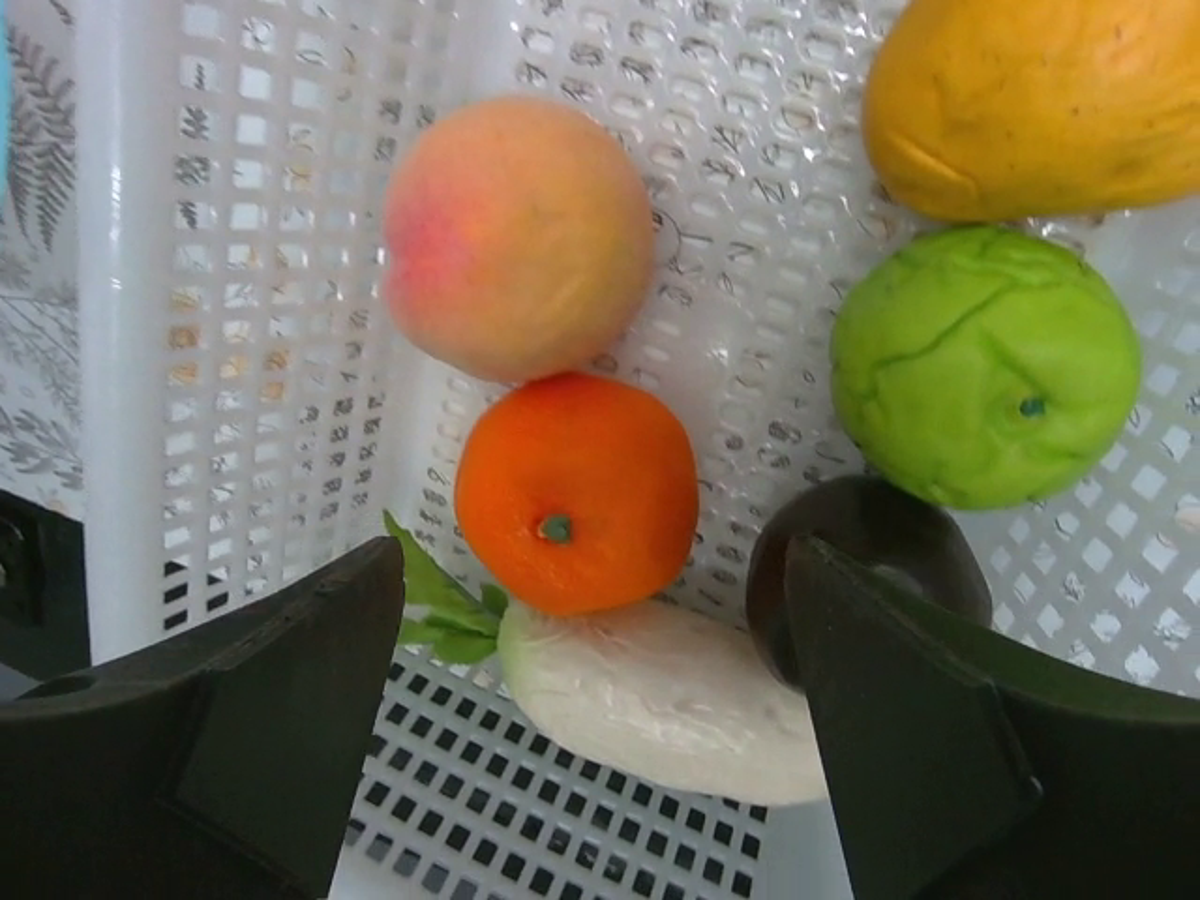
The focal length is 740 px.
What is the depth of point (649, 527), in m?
0.201
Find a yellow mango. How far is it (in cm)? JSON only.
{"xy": [1026, 107], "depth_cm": 13.9}
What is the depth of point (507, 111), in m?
0.172
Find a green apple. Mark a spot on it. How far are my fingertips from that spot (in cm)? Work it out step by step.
Where the fingertips would meet: pixel (593, 553), depth ≈ 14.9 cm
Green apple: pixel (989, 355), depth ≈ 14.8 cm
Forward = object depth - fingertip depth = 14.8 - 14.9 = -0.1 cm
Right of the fingertips ≈ 8.0 cm
Down from the fingertips ≈ -4.0 cm
Distance = √(forward² + right² + down²) = √((-0.1)² + 8.0² + (-4.0)²) = 8.9 cm
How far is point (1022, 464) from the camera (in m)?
0.155
